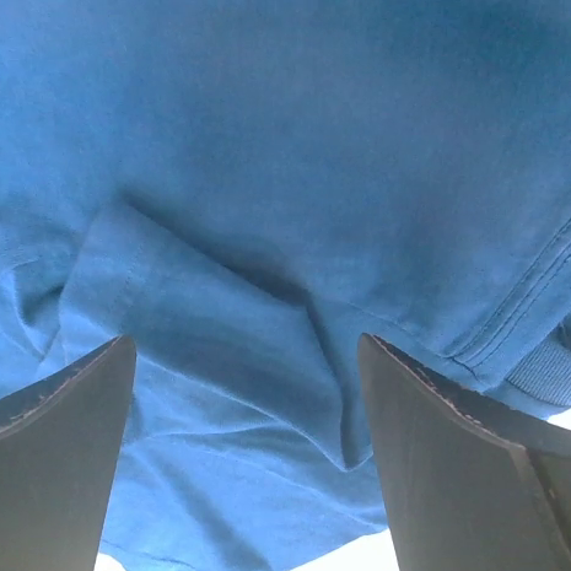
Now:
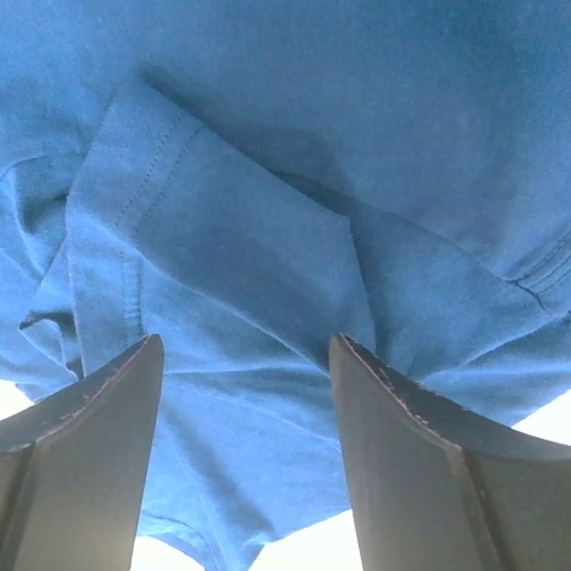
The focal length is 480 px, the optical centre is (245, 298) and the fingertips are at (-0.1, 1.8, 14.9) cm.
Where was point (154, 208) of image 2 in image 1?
[135, 305]
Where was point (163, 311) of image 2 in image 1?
[151, 384]
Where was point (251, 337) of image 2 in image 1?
[230, 405]
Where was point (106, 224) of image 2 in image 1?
[95, 321]
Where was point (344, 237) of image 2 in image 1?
[303, 323]
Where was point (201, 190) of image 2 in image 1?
[175, 290]
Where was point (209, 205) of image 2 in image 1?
[183, 302]
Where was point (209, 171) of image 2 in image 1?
[181, 274]
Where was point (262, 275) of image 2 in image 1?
[232, 357]
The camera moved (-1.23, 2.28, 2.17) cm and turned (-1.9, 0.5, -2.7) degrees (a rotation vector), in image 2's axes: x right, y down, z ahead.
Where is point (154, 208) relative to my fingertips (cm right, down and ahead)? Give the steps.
In image 1: (135, 305)
Lens distortion: small
Corrected for the turn = (135, 305) rotated by (1.9, -0.5, 2.7) degrees = (131, 284)
Disparity in y = 284 − 208 = 76 px
Pixels from centre = 284 − 298 = -14 px
Depth = (focal length × move down − pixels from centre × move ahead) / disparity = (480 × 2.28 − (-14) × 2.17) / 76 = (1094.4 − (-30.38)) / 76 = 1124.78 / 76 = 14.8 cm
Right of the camera = (x − centre x) × depth / focal length = (154 − 245) × 14.8 / 480 = -2.8 cm
Down from the camera = (y − centre y) × depth / focal length = (208 − 298) × 14.8 / 480 = -2.8 cm
From the fingertips = (right, down, depth) − fingertips = (-2.8, -2.8, 14.8) − (-0.1, 1.8, 14.9) = (-2.7, -4.6, -0.1) cm
Between the fingers? no
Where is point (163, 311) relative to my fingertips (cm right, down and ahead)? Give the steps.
In image 1: (151, 384)
Lens distortion: small
Corrected for the turn = (151, 384) rotated by (1.9, -0.5, 2.7) degrees = (144, 363)
Disparity in y = 363 − 311 = 52 px
Pixels from centre = 363 − 298 = 65 px
Depth = (focal length × move down − pixels from centre × move ahead) / disparity = (480 × 2.28 − 65 × 2.17) / 52 = (1094.4 − 141.05) / 52 = 953.35 / 52 = 18.3 cm
Right of the camera = (x − centre x) × depth / focal length = (163 − 245) × 18.3 / 480 = -3.1 cm
Down from the camera = (y − centre y) × depth / focal length = (311 − 298) × 18.3 / 480 = 0.5 cm
From the fingertips = (right, down, depth) − fingertips = (-3.1, 0.5, 18.3) − (-0.1, 1.8, 14.9) = (-3.0, -1.3, 3.4) cm
Between the fingers? no
